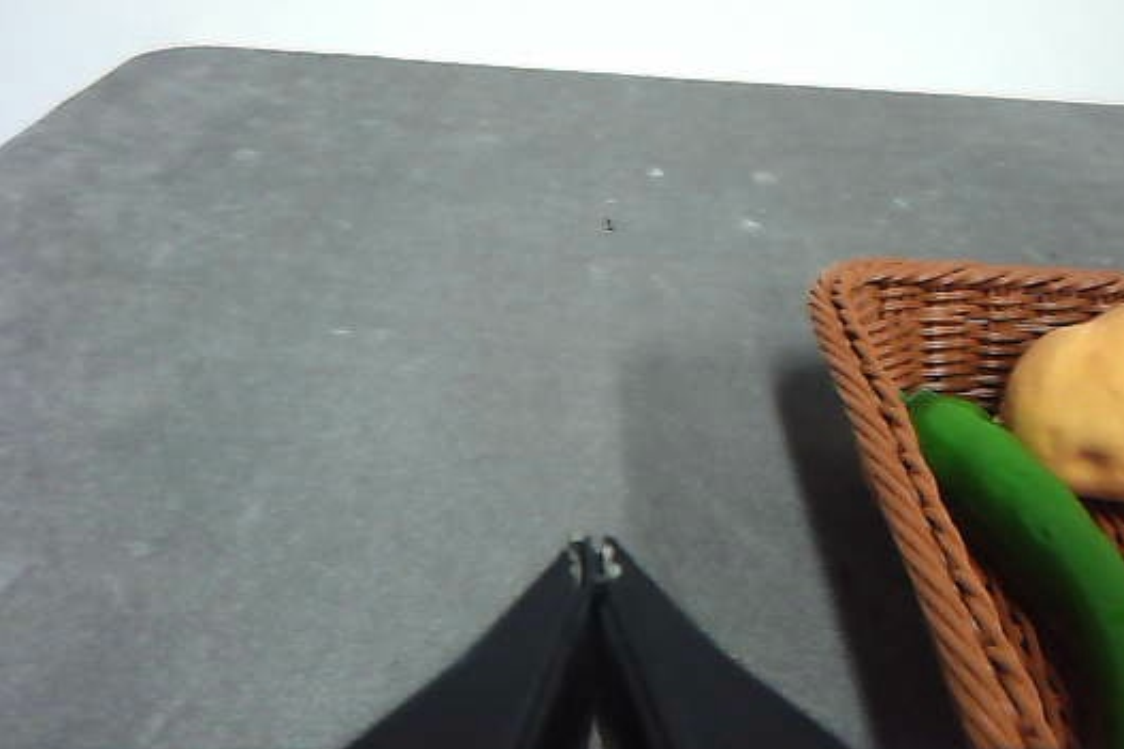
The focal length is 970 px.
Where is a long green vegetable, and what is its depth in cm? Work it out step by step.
Location: (1054, 560)
Endpoints: (1017, 599), (1108, 539)
Size in pixels = √((1108 - 1017)² + (599 - 539)²) = 109 px
Actual size ≈ 3.0 cm
Depth = focal length × actual size / size in pixels = 970 × 3.0 / 109 = 26.7 cm
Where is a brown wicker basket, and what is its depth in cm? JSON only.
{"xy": [903, 325], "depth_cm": 35.7}
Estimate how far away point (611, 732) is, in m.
0.112
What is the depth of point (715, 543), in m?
0.318
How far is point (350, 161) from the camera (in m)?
0.573
